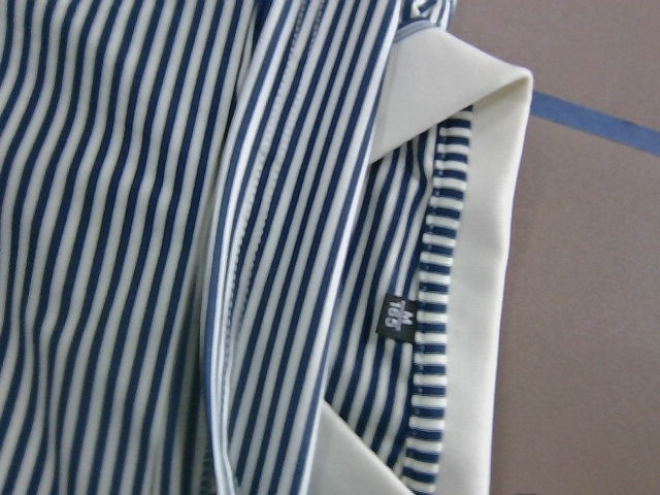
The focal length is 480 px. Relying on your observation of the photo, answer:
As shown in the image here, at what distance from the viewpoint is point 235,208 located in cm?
15.0

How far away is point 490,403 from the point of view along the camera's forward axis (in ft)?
0.519

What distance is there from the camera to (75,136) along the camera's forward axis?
0.149m

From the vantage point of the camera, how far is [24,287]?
0.142 meters

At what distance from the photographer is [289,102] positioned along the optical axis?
0.160m

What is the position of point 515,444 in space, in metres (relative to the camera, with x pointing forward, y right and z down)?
(0.165, 0.064, 0.069)

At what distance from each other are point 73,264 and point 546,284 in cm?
15.9

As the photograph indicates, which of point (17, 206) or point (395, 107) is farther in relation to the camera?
point (395, 107)

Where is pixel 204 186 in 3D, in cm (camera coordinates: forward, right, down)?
(15.0, -4.0, -1.9)

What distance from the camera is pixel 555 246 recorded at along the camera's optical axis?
176 mm

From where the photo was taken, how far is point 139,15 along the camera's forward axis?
0.508 feet

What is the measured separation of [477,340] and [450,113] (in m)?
0.078

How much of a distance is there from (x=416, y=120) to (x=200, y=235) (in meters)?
0.081

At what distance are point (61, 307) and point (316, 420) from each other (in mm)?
83

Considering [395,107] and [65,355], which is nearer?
[65,355]

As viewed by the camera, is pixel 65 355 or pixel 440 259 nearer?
pixel 65 355

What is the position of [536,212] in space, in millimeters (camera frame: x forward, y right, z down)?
(176, 76, -12)

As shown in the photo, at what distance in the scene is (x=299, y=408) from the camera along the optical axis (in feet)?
0.467

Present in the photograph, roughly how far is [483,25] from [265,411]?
6.31 inches

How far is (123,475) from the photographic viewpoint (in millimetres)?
141
